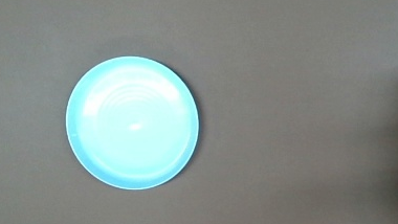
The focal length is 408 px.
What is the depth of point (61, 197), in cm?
59.4
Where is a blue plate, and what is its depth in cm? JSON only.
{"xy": [133, 124], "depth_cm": 57.1}
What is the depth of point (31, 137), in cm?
58.0
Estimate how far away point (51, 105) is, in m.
0.573
